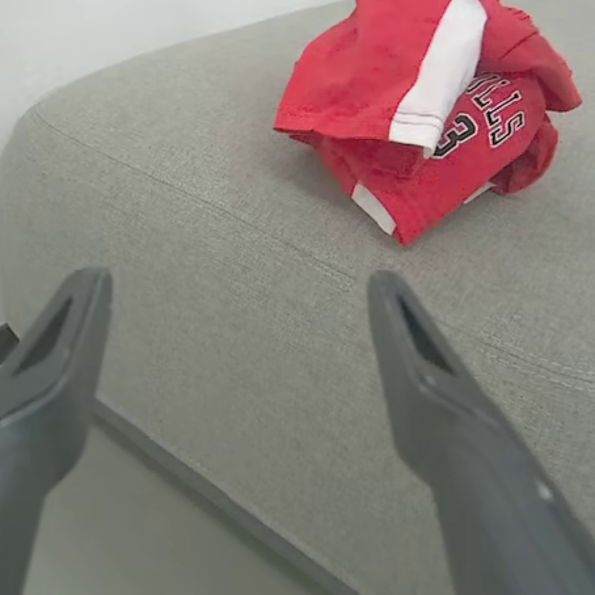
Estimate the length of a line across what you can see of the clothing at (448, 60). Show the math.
True size ≈ 13.4 cm
Opposite edges: (352, 13), (552, 111)
Size in the image = √((552 − 352)² + (111 − 13)²) = 223 px
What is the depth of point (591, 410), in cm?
33.5
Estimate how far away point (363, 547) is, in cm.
42.5
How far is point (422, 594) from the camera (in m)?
0.413
